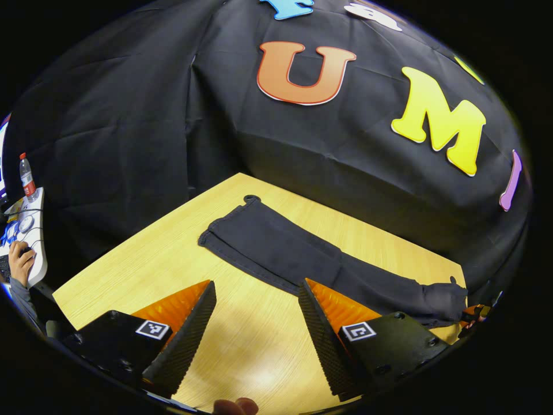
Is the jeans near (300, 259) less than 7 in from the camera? No.
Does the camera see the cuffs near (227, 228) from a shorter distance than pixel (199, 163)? Yes.
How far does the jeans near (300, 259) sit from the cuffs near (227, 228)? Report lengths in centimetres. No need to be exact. 17 cm.
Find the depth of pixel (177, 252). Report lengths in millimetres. 327 mm.
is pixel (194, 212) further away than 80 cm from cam No.
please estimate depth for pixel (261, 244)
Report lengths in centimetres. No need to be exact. 38 cm.
